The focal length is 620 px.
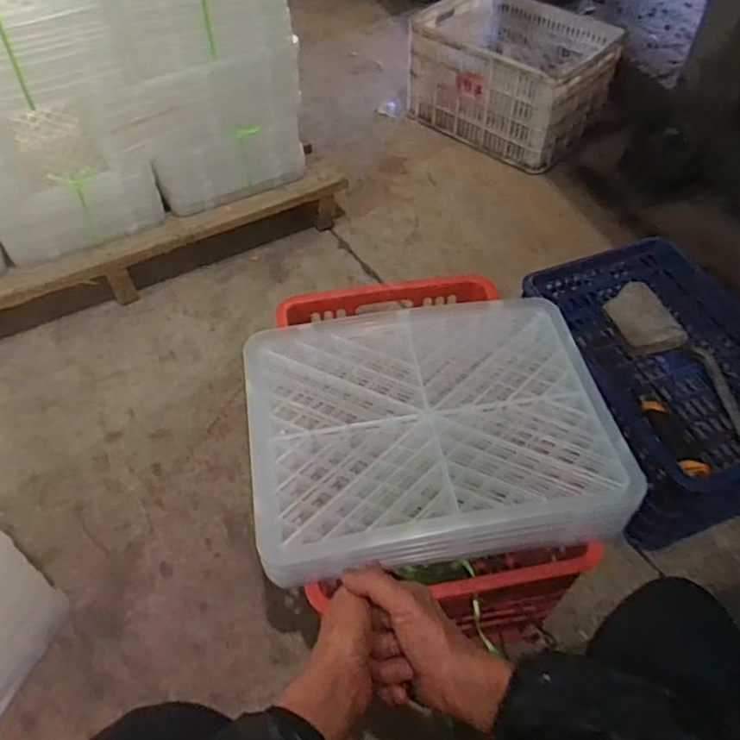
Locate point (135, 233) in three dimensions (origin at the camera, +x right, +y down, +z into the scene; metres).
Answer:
(-0.480, -0.280, 1.280)

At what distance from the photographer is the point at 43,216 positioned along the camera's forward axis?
115.6 centimetres

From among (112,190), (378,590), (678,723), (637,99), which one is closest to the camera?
(678,723)

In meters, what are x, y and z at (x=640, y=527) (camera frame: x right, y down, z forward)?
(0.435, 0.253, 1.004)

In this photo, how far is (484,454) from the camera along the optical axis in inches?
28.56

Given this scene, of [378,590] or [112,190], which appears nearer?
[378,590]

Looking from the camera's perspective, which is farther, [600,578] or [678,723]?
[600,578]

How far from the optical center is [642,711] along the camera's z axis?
41.3 cm

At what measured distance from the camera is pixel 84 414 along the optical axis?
45.41 inches

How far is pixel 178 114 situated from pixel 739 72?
1139mm

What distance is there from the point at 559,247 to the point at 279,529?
988mm

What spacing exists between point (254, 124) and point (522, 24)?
2.871 ft

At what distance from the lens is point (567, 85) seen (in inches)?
56.61

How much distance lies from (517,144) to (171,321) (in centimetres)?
94.7

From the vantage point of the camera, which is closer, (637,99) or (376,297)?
(376,297)

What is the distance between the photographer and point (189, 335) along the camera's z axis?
1.274 meters

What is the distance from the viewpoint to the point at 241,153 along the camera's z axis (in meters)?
1.255

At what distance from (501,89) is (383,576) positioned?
1.344m

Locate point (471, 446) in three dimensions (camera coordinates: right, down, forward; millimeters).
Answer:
(118, 89, 728)

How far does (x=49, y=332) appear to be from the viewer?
4.177 ft

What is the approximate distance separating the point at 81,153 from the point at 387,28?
1.206 metres

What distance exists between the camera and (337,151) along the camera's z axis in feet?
5.476

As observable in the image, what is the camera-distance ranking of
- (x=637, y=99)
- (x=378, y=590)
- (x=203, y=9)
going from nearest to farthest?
(x=378, y=590) < (x=203, y=9) < (x=637, y=99)
